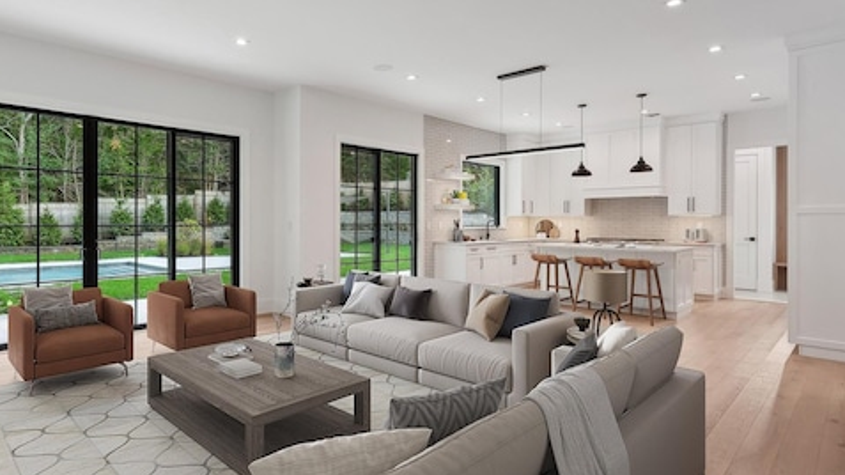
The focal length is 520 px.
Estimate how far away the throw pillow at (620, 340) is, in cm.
253.3
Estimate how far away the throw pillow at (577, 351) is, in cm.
235.7
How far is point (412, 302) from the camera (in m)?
4.52
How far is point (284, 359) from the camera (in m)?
3.08
